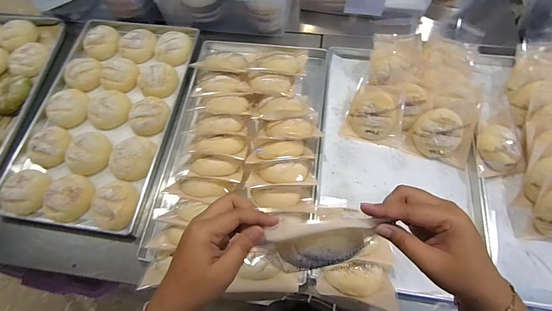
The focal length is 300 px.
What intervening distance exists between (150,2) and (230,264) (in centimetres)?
78.0

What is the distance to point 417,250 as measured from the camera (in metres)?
0.265

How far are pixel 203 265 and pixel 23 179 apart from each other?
60.0 cm

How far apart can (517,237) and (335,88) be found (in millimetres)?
487

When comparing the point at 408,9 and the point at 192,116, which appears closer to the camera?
the point at 192,116

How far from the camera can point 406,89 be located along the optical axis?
660mm

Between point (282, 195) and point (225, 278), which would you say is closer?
point (225, 278)

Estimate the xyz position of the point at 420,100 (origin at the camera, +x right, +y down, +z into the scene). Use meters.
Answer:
(0.311, -0.119, 0.647)

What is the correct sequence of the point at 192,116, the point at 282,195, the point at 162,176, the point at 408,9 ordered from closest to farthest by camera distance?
the point at 282,195 < the point at 162,176 < the point at 192,116 < the point at 408,9

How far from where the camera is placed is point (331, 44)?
31.63 inches

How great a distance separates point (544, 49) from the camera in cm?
67.2

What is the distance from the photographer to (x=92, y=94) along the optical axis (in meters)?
0.769

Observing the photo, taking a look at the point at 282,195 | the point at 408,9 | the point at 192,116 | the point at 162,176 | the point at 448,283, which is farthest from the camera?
the point at 408,9

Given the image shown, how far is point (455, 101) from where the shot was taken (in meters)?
0.631

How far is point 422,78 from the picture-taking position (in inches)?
27.01

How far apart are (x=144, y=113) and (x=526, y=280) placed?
84.7 centimetres

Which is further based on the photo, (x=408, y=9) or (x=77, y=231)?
(x=408, y=9)

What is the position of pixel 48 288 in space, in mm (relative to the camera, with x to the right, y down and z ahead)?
(-560, 327, 739)

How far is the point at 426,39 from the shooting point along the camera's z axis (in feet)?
2.368

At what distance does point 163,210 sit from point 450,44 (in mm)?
753

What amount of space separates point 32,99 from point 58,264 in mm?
427

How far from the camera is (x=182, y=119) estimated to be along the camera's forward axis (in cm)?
70.4

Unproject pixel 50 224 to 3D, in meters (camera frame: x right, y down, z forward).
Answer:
(-0.468, 0.143, 0.621)
